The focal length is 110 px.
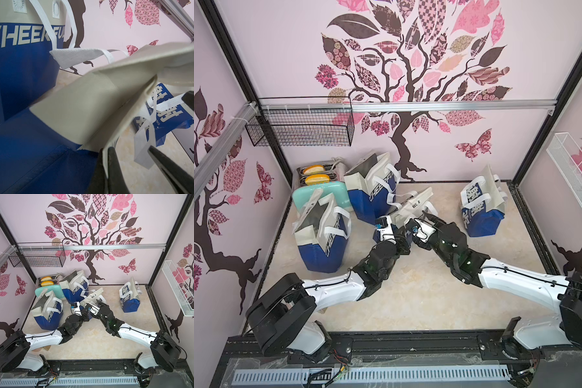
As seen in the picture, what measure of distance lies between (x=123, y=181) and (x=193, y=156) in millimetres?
708

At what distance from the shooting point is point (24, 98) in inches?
9.61

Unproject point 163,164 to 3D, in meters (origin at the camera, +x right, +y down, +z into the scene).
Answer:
(0.051, 0.048, 0.080)

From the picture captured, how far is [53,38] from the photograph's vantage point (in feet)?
0.69

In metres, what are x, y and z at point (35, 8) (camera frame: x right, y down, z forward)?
(-0.092, -0.125, 0.167)

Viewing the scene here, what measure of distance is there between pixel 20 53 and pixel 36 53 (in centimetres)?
3.7

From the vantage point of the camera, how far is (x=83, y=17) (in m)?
0.41

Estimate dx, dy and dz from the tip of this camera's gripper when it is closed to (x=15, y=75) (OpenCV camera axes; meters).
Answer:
(-0.144, -0.082, 0.097)

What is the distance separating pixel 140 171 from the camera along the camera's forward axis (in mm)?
323

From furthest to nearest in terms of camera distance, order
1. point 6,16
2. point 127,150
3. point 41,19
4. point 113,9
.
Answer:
point 113,9, point 127,150, point 41,19, point 6,16

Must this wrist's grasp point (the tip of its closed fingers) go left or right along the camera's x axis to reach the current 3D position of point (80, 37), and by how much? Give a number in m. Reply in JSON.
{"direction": "left", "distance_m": 0.076}

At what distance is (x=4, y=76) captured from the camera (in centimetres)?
17.7

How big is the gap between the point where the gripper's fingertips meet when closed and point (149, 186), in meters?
0.31

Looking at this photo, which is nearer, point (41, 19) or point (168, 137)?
point (41, 19)

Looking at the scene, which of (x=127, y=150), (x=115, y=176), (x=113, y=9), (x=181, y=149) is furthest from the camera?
(x=181, y=149)

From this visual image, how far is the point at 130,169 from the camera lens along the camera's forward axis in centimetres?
31.3

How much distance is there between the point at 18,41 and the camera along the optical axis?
6.84 inches

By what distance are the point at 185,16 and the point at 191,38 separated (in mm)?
171

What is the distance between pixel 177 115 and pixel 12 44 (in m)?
0.42

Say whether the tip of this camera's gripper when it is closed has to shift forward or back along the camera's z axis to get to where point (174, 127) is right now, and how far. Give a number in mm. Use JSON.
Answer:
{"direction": "forward", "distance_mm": 214}

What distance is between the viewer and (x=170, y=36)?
0.53 metres

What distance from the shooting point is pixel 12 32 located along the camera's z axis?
16.0 cm

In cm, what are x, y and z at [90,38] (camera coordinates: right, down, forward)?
(-2.8, -23.5, 46.1)

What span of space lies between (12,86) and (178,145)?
660 mm

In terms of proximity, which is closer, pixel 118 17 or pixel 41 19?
pixel 41 19

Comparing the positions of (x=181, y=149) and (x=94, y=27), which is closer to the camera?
(x=94, y=27)

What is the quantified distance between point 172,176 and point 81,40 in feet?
1.60
